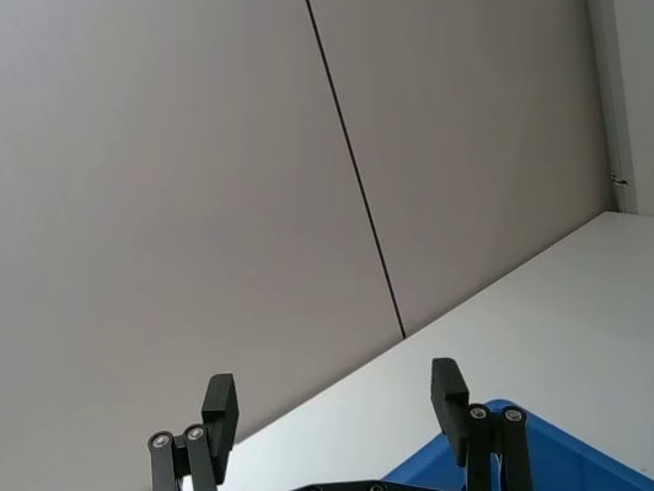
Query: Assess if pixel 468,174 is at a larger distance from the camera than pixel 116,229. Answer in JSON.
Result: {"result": true}
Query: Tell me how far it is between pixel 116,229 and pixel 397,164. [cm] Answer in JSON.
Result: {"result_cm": 32.1}
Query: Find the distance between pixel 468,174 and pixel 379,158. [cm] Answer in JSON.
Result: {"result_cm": 14.5}
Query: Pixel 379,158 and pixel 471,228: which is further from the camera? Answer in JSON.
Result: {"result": "pixel 471,228"}
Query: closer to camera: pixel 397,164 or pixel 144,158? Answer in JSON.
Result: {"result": "pixel 144,158"}
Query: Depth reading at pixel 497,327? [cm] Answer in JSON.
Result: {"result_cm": 58.7}
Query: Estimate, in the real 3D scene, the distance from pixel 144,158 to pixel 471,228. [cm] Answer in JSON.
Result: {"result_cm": 42.4}
